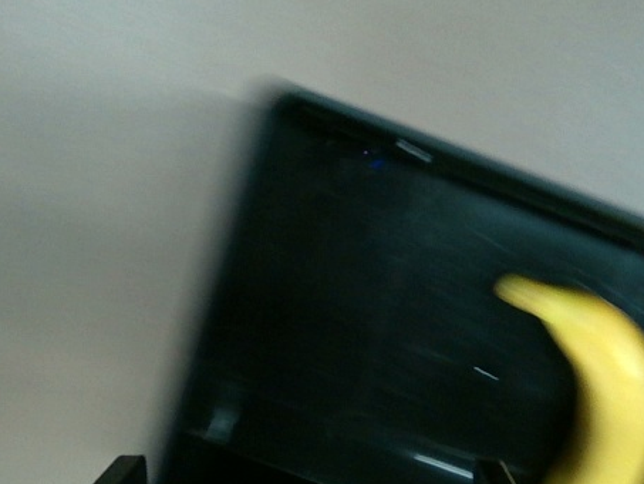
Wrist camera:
Find the depth of point (528, 164). Answer in cm. Roughly is fine.
Answer: approximately 31 cm
Find the depth of point (643, 153). Answer in cm. Roughly is fine.
Answer: approximately 30 cm
Find the depth of point (526, 27). Answer in cm. Roughly is fine.
Answer: approximately 29 cm
Find the depth of point (84, 409). Answer in cm. Roughly is fine.
Answer: approximately 37 cm
Find the depth of point (262, 227). Answer in cm. Roughly is fine.
Answer: approximately 33 cm
